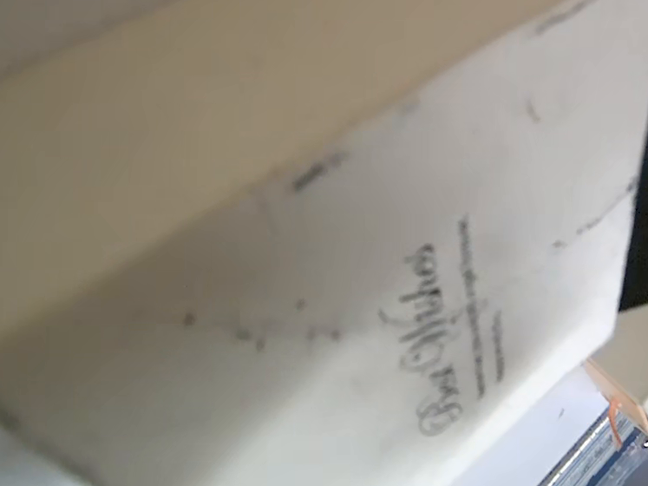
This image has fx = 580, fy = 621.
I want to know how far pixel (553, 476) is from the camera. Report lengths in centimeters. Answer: 27.0 centimeters.
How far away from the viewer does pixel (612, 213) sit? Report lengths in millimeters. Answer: 82 millimeters.
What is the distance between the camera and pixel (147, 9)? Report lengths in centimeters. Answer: 6.8 centimeters.
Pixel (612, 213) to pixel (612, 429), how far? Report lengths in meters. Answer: 0.252 meters.
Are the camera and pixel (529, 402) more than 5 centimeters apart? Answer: Yes.
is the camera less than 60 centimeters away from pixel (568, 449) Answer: Yes.
